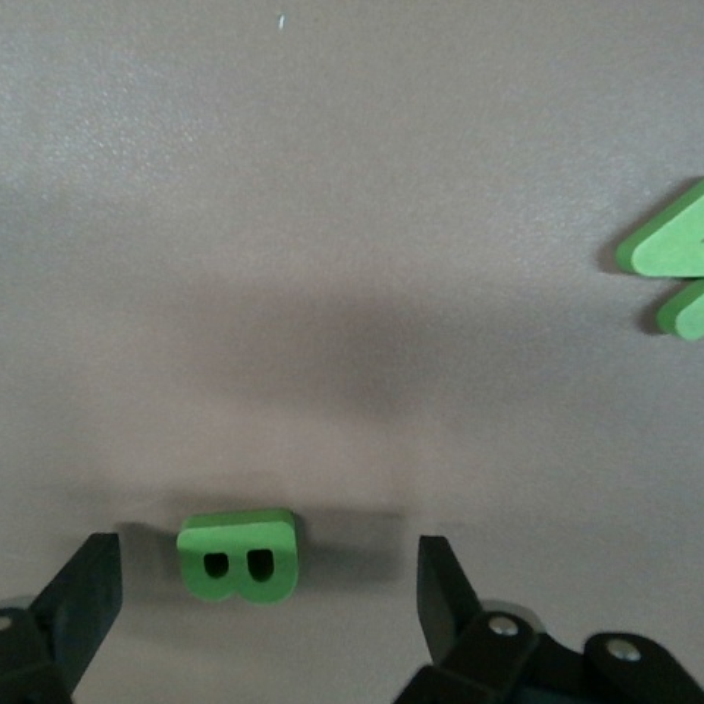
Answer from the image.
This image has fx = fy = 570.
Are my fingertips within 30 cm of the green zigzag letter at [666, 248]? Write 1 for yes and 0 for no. 1
